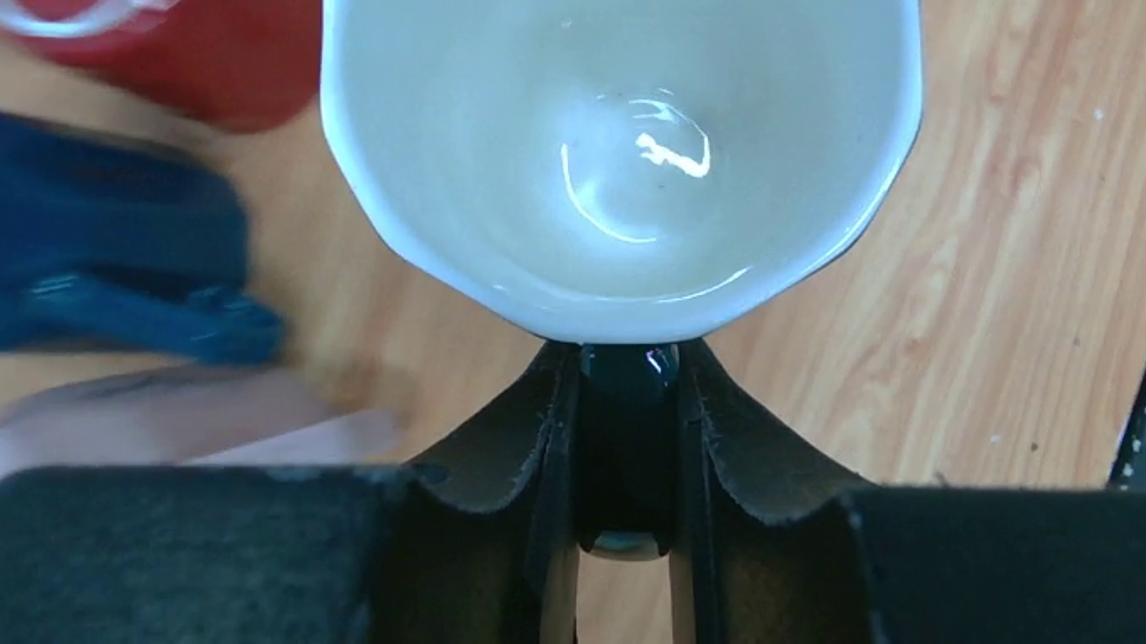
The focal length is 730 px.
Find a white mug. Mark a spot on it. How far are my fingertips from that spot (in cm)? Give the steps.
Where the fingertips would meet: pixel (628, 332), depth ≈ 14.9 cm
White mug: pixel (619, 88), depth ≈ 14.4 cm
Forward = object depth − fingertip depth = 14.4 − 14.9 = -0.5 cm
Right of the fingertips ≈ -0.2 cm
Down from the fingertips ≈ -4.8 cm
Straight-line distance = √(forward² + right² + down²) = √((-0.5)² + (-0.2)² + (-4.8)²) = 4.8 cm
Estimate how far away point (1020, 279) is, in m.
0.252
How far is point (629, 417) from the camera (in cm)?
11.2
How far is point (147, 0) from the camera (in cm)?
21.1
